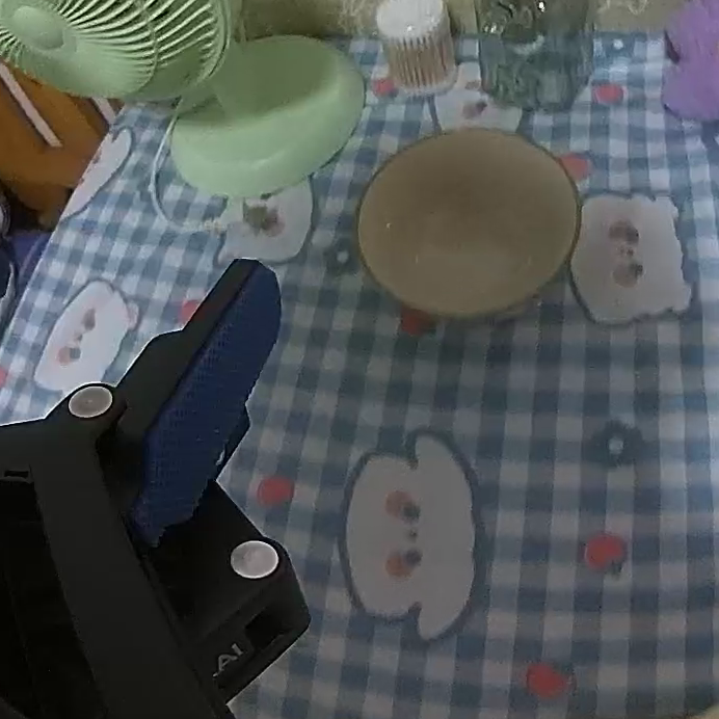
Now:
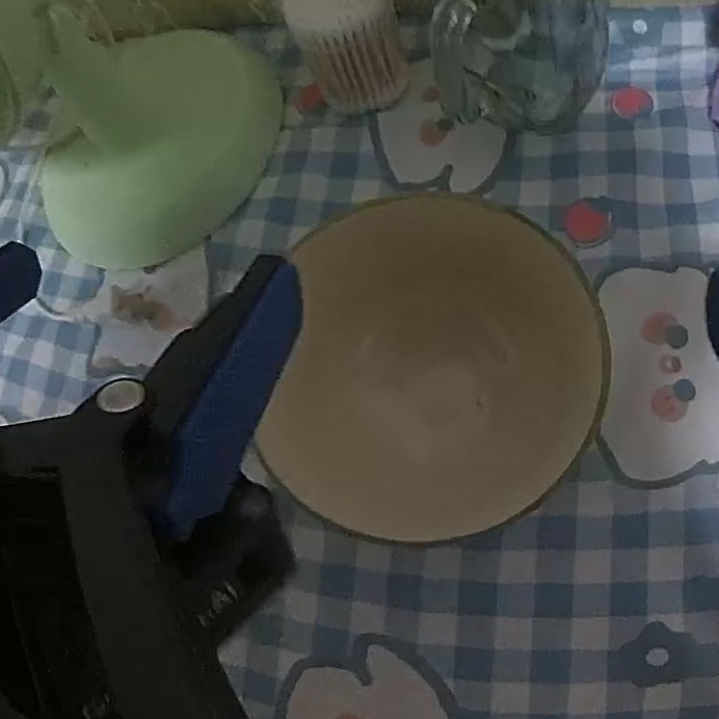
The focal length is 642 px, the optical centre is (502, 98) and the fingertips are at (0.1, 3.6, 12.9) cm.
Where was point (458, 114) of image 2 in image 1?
[492, 95]
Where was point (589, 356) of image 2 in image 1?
[567, 227]
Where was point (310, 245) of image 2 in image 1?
[389, 167]
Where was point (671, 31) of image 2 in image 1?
[640, 48]
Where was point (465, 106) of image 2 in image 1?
[498, 88]
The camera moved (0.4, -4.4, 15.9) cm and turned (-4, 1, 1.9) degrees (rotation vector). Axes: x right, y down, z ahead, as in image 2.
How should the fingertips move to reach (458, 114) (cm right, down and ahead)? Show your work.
Same point in image 1: (492, 95)
Lens distortion: small
Without the rotation = (492, 95) rotated by (4, -1, -1.9) degrees = (480, 51)
Parallax in y = 51 - 114 = -63 px
Pixels from centre = 51 - 98 = -47 px
Depth = (focal length × move down - pixels from centre × move ahead) / parallax = (642 × (-4.4) - (-47) × 15.9) / (-63) = (-2824.8 - (-747.3)) / (-63) = -2077.5 / (-63) = 33.0 cm
Right of the camera = (x - centre x) × depth / focal length = (458 - 502) × 33.0 / 642 = -2.3 cm
Down from the camera = (y - centre y) × depth / focal length = (114 - 98) × 33.0 / 642 = 0.8 cm
Offset = (right, down, depth) - fingertips = (-2.3, 0.8, 33.0) - (0.1, 3.6, 12.9) = (-2.4, -2.8, 20.1) cm
If I closed now, would that point be between the fingertips? no
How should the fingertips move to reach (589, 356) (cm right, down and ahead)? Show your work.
Same point in image 1: (567, 227)
Lens distortion: too large to triangulate
Depth by eye ≈ 19.3 cm
Right of the camera ≈ 2.8 cm
Down from the camera ≈ 8.3 cm
Offset = (right, down, depth) - fingertips = (2.8, 8.3, 19.3) - (0.1, 3.6, 12.9) = (2.7, 4.7, 6.4) cm
If I closed now, would that point be between the fingertips? no
